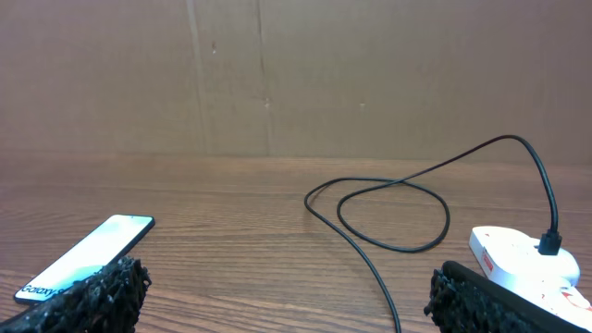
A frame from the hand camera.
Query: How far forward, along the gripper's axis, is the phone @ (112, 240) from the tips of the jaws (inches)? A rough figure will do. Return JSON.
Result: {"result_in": 10}
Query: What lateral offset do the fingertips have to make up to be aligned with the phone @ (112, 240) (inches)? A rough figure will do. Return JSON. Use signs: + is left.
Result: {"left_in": 10}
